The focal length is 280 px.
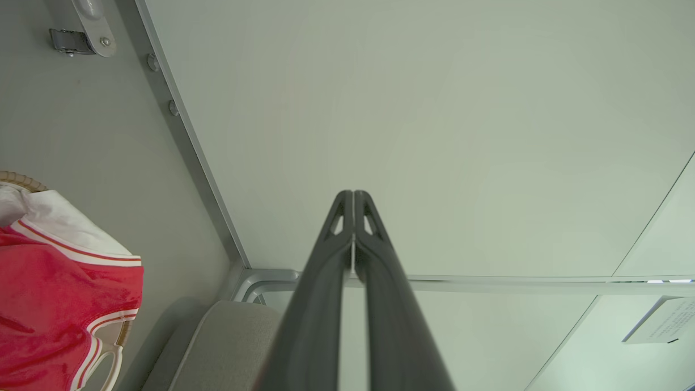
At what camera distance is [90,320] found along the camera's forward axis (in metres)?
0.366

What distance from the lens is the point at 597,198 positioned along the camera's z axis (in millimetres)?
641

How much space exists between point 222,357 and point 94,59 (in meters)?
0.634

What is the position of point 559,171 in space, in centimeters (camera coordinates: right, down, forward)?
(48.1, -5.4, 61.0)

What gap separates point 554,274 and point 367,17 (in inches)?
35.10

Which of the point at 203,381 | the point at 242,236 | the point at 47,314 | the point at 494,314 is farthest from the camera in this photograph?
the point at 494,314

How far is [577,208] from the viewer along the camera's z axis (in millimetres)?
667

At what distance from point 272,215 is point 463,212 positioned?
0.527 m

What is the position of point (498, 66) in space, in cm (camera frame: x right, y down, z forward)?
(28.1, -23.9, 49.4)

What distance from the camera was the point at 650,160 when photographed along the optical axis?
564 millimetres

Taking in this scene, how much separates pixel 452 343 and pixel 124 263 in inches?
45.67

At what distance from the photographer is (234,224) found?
0.831 metres

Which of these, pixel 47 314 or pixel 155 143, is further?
pixel 155 143

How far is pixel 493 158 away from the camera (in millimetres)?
614

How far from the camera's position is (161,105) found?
642 millimetres

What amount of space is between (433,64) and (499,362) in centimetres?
128.8

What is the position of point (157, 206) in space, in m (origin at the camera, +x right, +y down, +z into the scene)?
(-0.450, 0.027, 0.640)

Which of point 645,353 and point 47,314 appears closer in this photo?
point 47,314

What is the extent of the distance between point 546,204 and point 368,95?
0.515 metres

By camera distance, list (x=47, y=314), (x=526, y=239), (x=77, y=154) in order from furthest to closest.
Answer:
(x=526, y=239), (x=77, y=154), (x=47, y=314)

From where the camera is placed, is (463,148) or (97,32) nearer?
(97,32)

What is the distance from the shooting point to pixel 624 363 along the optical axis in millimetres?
1122

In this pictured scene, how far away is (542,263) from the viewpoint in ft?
2.648
